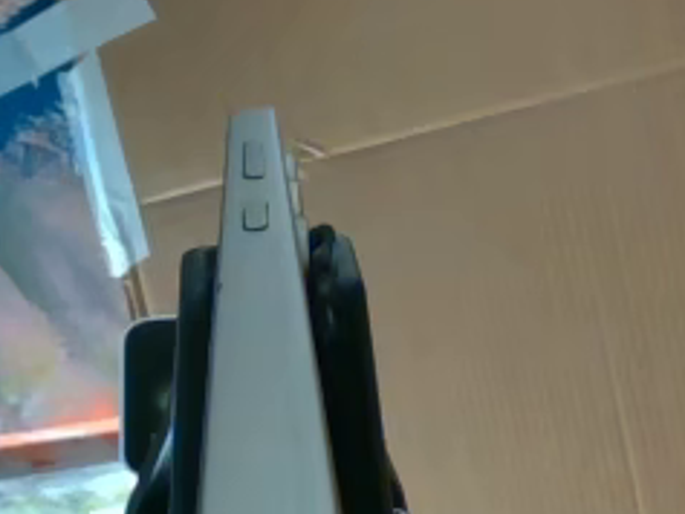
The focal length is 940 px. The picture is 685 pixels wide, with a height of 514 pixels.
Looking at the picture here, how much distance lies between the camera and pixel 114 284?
2.751ft

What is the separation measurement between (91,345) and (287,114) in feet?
0.909

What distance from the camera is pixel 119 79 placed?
0.828m

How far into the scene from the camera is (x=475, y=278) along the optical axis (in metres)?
0.770

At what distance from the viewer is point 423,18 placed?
2.525 feet

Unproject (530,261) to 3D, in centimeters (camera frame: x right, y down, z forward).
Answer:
(14.6, 0.5, 75.9)

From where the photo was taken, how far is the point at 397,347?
0.786 meters

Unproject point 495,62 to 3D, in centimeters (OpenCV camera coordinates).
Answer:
(11.6, -15.0, 75.9)

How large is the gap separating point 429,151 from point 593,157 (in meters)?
0.126

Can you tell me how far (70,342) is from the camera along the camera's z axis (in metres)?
0.851

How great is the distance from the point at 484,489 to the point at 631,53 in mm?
359

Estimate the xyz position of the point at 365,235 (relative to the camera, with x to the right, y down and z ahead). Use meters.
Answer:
(0.017, -0.017, 0.787)

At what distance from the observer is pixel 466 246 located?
2.525 ft

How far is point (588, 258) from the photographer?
750mm

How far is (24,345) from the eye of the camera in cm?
86.2

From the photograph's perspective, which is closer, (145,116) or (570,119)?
(570,119)

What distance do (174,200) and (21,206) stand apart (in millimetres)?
155

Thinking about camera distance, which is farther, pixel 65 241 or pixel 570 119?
pixel 65 241

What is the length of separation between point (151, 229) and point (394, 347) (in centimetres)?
23.9

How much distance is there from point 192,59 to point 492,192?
0.916ft
